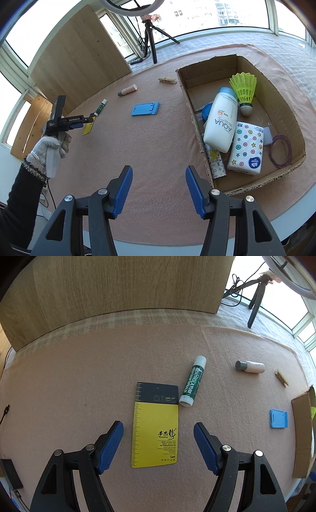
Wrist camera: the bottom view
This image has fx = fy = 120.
Q1. How much is the width of the flat glossy yellow card near (x=155, y=431)? Tell me briefly.
A1. 2.0 in, roughly.

Q2. What is the depth value of the flat glossy yellow card near (x=155, y=431)? Tell me briefly.
A2. Roughly 5.0 in.

